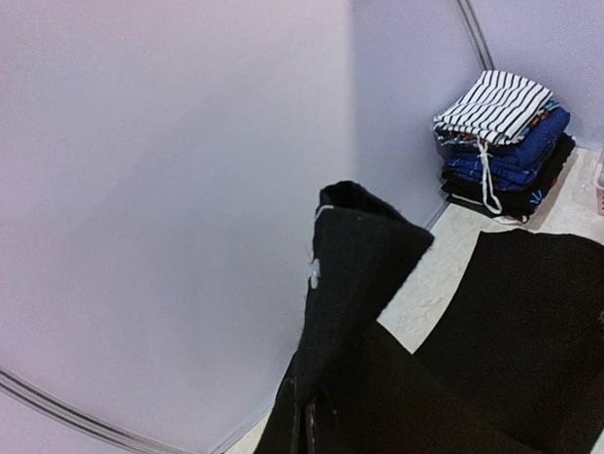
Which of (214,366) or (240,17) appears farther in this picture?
(214,366)

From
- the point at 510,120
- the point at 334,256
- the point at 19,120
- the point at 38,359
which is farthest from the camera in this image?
the point at 510,120

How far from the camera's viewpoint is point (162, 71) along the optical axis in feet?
1.258

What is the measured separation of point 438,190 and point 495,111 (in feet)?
0.786

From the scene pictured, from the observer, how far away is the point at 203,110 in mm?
429

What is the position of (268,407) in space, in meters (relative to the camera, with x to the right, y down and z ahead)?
(-0.072, 0.391, 0.642)

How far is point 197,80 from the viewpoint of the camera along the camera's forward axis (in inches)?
16.18

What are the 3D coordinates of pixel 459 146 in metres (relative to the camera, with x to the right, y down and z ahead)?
(0.328, -0.167, 0.621)

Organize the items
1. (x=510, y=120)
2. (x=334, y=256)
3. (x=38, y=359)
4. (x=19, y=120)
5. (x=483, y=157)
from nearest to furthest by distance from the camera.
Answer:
(x=334, y=256) < (x=19, y=120) < (x=38, y=359) < (x=510, y=120) < (x=483, y=157)

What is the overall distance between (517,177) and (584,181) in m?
0.208

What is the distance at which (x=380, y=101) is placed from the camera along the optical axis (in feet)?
1.875

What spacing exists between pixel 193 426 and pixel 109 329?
0.992 ft

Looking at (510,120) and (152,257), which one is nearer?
(152,257)

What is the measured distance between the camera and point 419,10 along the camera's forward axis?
55.3cm

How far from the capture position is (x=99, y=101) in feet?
1.163

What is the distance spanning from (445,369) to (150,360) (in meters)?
0.504

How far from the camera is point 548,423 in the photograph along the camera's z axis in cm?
32.6

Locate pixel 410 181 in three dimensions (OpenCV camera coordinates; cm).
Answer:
(22.9, -9.6, 67.0)

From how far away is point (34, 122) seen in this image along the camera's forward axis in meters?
0.316

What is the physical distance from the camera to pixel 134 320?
467 mm

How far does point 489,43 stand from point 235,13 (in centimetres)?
63.2

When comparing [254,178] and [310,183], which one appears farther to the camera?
[310,183]

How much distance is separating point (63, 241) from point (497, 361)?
0.684m
